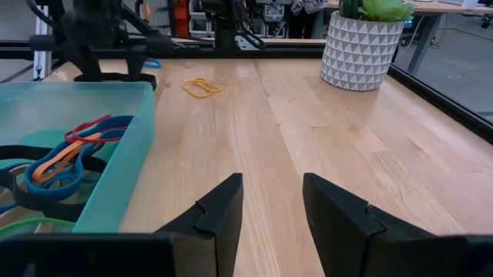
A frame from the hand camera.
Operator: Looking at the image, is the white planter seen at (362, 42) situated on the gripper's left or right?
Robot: Right
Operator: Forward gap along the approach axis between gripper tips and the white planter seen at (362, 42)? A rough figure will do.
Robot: 37 cm
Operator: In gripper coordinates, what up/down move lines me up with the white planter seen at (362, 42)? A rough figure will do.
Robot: 6 cm up
